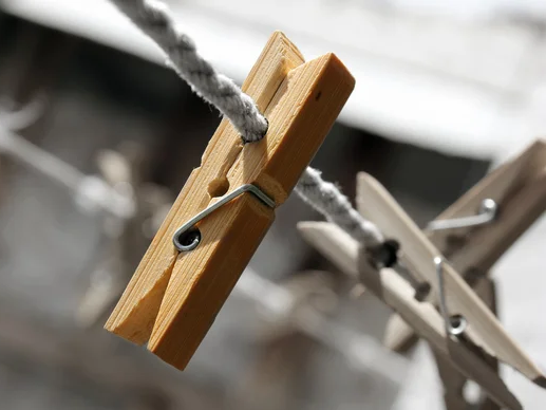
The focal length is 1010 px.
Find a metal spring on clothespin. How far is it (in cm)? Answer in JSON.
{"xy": [208, 210], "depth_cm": 20.9}
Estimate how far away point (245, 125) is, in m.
0.206
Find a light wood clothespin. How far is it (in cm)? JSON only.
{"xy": [242, 219], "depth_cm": 20.7}
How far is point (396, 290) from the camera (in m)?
0.262
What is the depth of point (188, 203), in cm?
21.7
